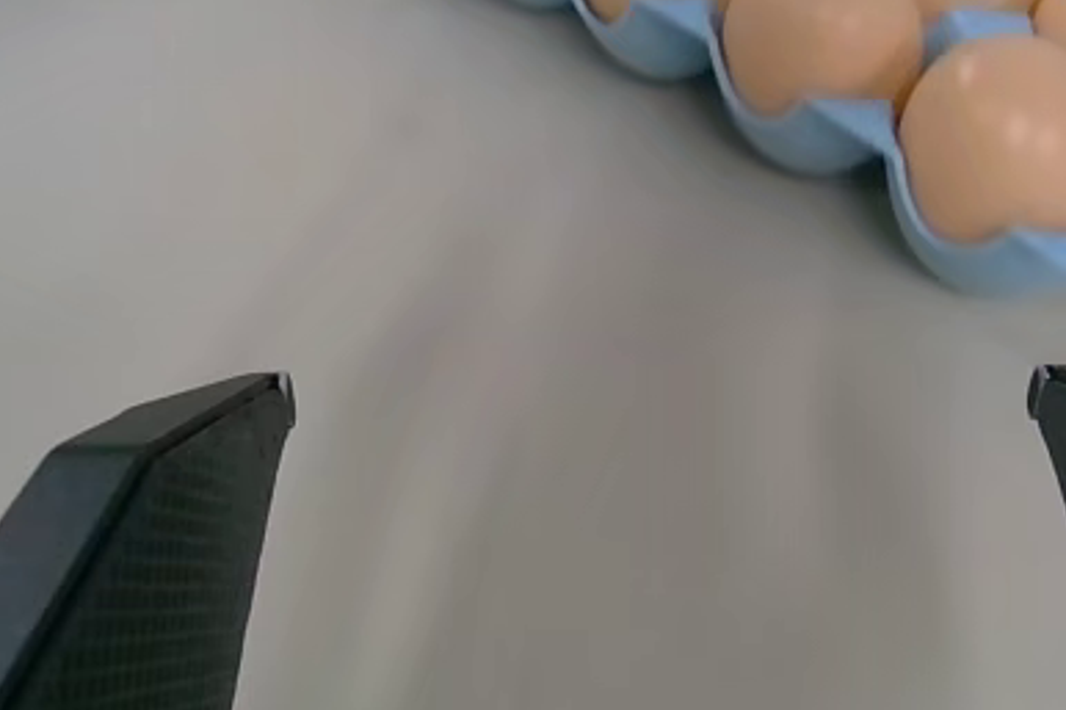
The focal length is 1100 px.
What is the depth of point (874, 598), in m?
0.175
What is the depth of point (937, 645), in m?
0.169
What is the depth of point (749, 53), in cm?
22.5
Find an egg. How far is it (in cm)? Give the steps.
Location: (824, 17)
Edge pixels: (721, 33), (919, 15)
Span in the image = √((919 − 721)² + (33 − 15)²) = 199 px
Physical span ≈ 4.0 cm
Depth = focal length × physical span ÷ span in the image = 1100 × 4.0 ÷ 199 = 22.1 cm
